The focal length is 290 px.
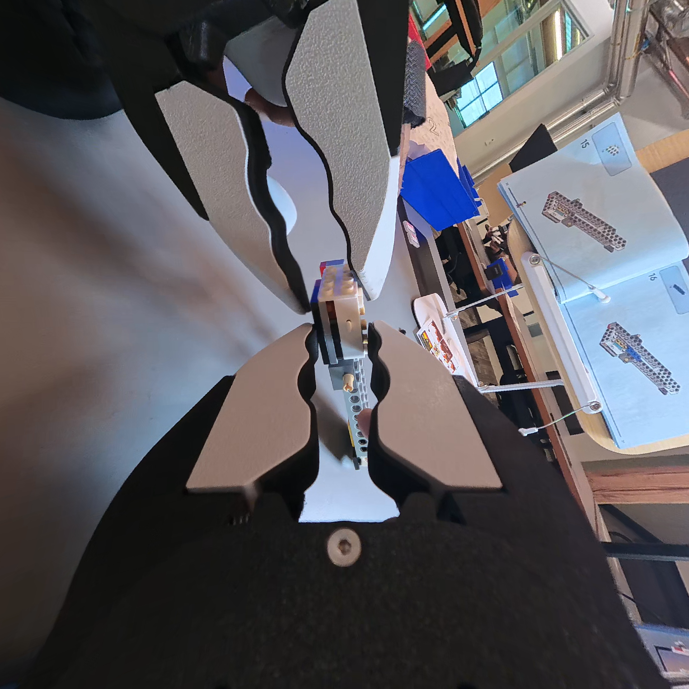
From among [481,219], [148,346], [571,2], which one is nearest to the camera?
[148,346]

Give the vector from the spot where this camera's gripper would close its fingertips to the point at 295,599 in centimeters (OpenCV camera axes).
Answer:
(-0.7, 4.7, -10.1)

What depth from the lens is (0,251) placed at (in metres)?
0.11

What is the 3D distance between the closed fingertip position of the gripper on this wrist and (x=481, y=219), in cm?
261.0

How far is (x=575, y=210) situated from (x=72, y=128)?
46.0 cm

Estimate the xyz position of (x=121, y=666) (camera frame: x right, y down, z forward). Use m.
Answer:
(-0.029, 0.042, 0.038)

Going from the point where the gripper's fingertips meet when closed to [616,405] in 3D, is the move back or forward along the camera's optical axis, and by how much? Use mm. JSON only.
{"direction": "forward", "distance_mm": 200}

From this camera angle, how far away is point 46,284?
116mm

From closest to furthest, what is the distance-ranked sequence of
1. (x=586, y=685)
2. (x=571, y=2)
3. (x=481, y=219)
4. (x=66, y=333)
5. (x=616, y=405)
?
(x=586, y=685), (x=66, y=333), (x=616, y=405), (x=481, y=219), (x=571, y=2)

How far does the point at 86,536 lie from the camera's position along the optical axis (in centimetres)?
10.3

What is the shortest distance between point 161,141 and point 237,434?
0.346 feet

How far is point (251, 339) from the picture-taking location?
0.610 ft

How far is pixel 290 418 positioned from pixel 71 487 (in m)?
0.09

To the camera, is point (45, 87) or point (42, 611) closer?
point (42, 611)

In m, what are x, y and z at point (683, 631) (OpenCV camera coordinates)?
(0.367, 0.310, 0.312)

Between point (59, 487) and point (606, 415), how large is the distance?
48.3 centimetres

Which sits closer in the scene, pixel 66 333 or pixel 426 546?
pixel 426 546

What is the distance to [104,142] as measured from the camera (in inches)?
6.05

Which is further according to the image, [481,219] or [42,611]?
[481,219]

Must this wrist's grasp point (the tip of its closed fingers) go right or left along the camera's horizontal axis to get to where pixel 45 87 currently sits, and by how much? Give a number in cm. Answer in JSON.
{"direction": "left", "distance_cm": 13.3}

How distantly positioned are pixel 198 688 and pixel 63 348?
12.8 centimetres

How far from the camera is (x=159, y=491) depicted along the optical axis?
62 mm

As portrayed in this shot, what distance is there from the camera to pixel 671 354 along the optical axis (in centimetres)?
32.9

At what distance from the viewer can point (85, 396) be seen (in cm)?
11.5

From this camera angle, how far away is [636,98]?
358.6 centimetres

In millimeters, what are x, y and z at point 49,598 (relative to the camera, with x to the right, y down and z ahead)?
(-94, 81, 92)

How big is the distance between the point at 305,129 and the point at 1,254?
12.4 centimetres
